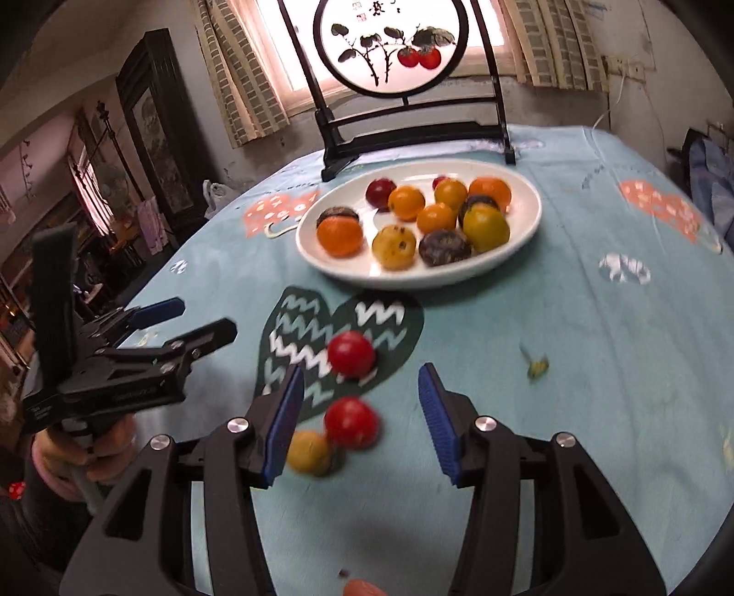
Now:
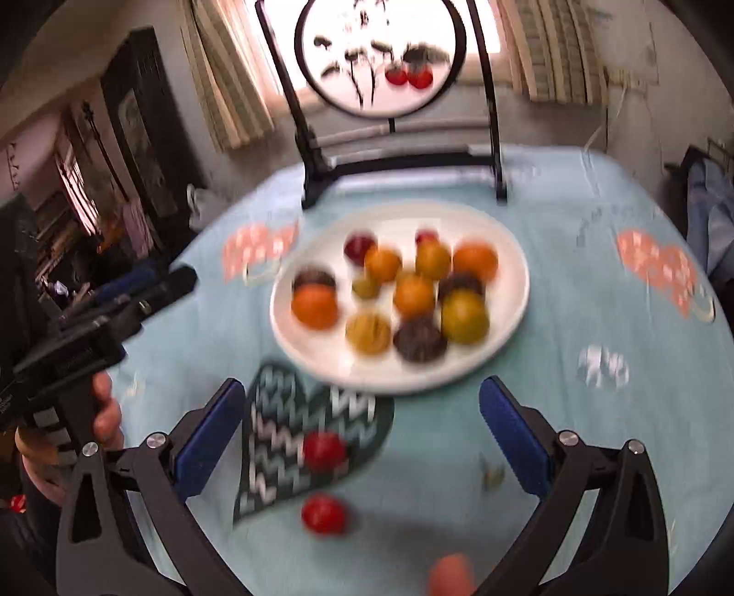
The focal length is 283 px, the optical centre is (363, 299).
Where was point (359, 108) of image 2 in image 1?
[374, 86]
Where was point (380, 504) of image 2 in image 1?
[415, 409]
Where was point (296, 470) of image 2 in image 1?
[318, 385]
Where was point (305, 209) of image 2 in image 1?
[325, 181]
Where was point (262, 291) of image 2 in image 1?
[284, 241]
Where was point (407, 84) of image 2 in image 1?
[418, 64]
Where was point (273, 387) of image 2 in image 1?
[295, 309]
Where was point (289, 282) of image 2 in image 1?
[314, 222]
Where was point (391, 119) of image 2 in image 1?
[404, 95]
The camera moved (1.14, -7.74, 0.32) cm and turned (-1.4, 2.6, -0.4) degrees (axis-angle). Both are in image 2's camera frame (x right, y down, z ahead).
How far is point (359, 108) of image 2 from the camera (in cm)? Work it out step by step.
In image 1: (374, 86)
Lens distortion: too large to triangulate
Estimated depth: about 40.9 cm
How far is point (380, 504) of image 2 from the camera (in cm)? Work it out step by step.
In image 1: (415, 409)
Lens distortion: too large to triangulate
Estimated depth: about 15.3 cm
